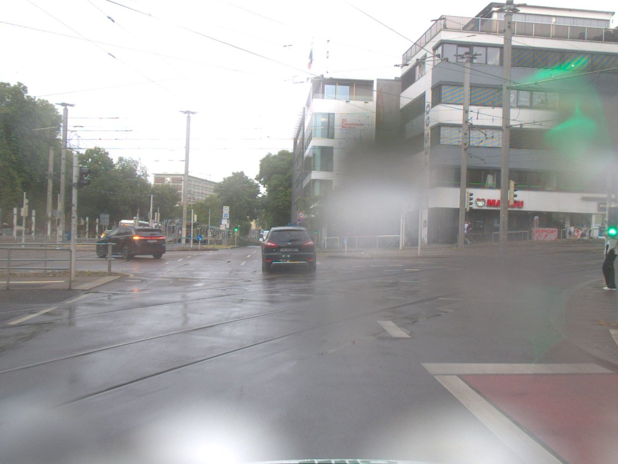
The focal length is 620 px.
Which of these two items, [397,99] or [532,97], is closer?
[532,97]

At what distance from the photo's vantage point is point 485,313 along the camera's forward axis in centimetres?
1147

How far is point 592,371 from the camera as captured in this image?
22.7 feet

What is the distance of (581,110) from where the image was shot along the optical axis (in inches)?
1970

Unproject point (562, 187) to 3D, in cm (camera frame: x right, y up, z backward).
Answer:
(2045, 340, -5003)

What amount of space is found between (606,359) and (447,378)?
2.17 m

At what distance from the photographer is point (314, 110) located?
60.7m

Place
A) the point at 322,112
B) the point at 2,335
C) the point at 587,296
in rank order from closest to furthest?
the point at 2,335 < the point at 587,296 < the point at 322,112

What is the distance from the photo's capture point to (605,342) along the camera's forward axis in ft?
27.4

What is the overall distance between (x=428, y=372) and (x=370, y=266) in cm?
1557

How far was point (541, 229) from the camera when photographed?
153 ft

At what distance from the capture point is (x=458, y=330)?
31.5 feet

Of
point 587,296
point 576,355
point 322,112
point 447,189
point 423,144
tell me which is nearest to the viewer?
point 576,355

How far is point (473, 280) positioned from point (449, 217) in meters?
44.5

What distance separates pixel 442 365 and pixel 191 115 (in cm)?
4960

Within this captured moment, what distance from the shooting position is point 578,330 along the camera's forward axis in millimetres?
9148

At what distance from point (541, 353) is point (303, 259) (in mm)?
12116

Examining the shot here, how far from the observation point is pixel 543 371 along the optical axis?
22.8ft

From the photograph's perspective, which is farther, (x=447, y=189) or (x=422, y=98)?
(x=422, y=98)

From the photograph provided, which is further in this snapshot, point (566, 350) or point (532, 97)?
point (532, 97)

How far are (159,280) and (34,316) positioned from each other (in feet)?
22.9

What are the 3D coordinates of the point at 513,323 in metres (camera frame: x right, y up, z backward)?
(3.44, -1.46, -10.49)

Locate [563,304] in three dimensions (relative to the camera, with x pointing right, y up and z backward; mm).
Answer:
(5158, -1401, -12584)
